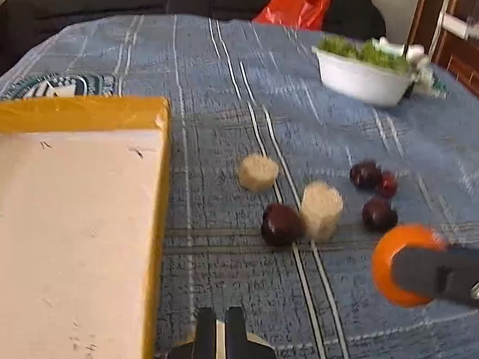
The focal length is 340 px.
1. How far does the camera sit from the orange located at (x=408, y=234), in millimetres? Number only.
127
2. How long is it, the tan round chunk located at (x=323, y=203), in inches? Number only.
1.6
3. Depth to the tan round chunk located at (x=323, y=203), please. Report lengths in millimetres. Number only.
219
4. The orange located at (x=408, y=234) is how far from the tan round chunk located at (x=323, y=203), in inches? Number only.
3.7
